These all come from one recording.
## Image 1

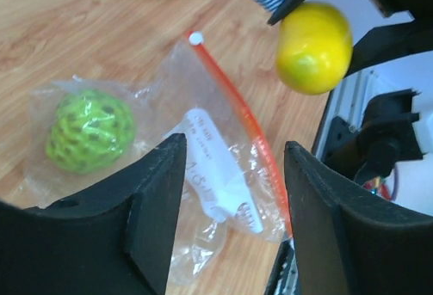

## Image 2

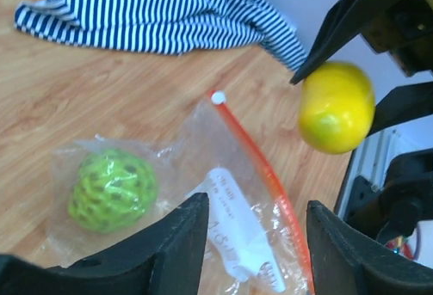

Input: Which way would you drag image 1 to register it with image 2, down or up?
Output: down
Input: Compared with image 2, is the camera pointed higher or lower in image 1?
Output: lower
